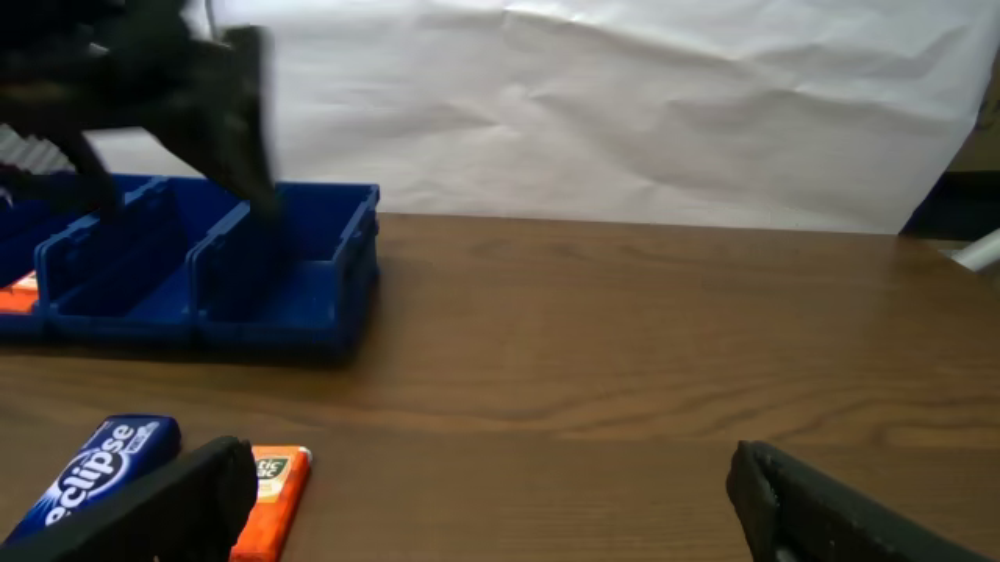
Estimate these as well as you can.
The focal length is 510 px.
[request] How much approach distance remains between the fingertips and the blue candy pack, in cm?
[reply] approx. 9.0 cm
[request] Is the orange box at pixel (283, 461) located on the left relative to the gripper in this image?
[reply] yes
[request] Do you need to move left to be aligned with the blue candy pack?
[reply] yes
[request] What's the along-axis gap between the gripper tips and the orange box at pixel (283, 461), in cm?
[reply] approx. 9.5 cm
